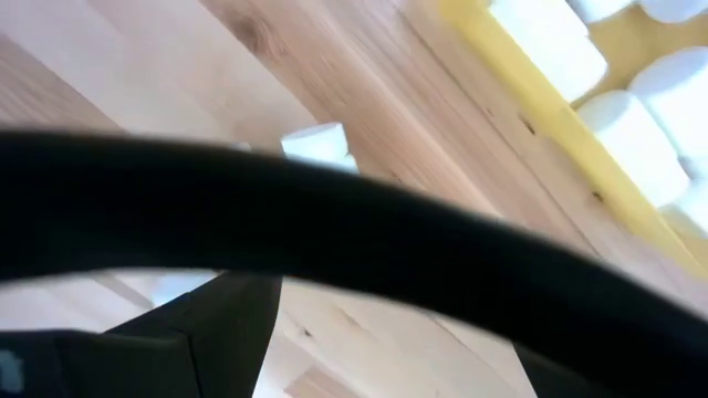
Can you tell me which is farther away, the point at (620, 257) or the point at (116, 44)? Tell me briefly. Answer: Farther: the point at (620, 257)
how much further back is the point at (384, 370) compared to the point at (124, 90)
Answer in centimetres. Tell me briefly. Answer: Roughly 8.4 centimeters.
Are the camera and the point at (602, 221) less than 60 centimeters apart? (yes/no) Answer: Yes
